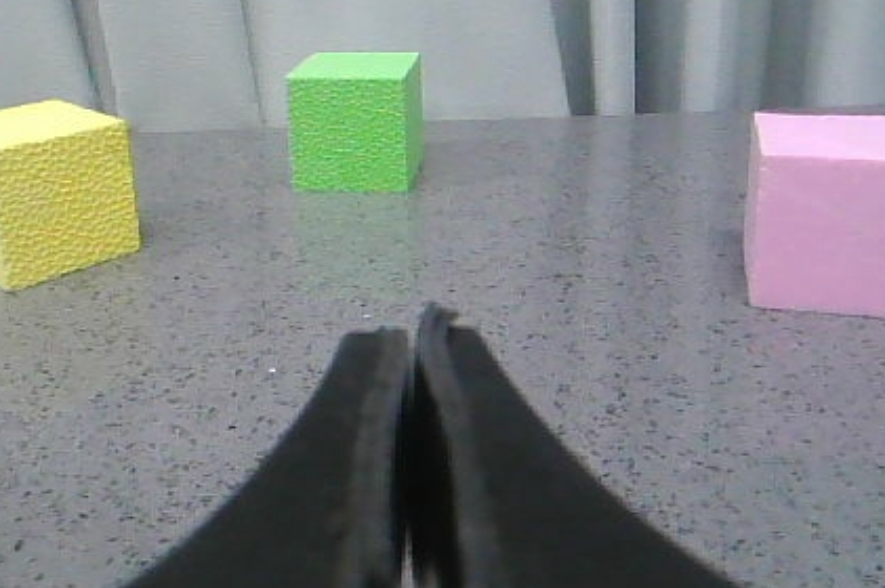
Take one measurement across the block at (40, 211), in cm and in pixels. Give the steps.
True size ≈ 7.8 cm
Endpoints: (21, 105), (52, 275)
Apparent size = √((52 - 21)² + (275 - 105)²) = 173 px
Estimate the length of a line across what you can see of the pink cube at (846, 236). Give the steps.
True size ≈ 7.7 cm
Endpoints: (840, 314), (856, 117)
Apparent size = √((856 - 840)² + (314 - 117)²) = 198 px
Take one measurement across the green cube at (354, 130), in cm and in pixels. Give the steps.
True size ≈ 7.3 cm
Endpoints: (354, 53), (354, 190)
Apparent size = 190 - 53 = 137 px
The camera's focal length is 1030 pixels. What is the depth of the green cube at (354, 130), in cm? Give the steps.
Depth = focal length · true size / apparent size = 1030 · 7.3 / 137 = 54.9 cm
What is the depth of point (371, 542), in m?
0.08
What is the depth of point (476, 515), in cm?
7.8
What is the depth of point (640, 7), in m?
0.67
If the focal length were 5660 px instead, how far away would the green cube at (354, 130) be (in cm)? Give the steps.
Depth = focal length · true size / apparent size = 5660 · 7.3 / 137 = 301.6 cm
